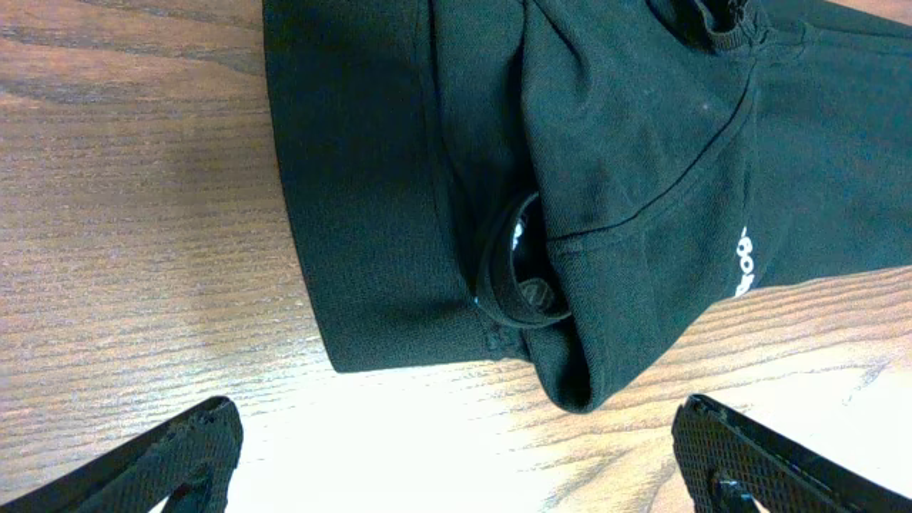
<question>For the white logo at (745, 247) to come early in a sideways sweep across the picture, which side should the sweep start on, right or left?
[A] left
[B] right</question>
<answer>[B]</answer>
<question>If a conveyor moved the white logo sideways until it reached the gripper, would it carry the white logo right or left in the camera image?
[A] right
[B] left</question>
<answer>[B]</answer>
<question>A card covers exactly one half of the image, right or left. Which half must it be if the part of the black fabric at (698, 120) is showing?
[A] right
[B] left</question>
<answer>[B]</answer>
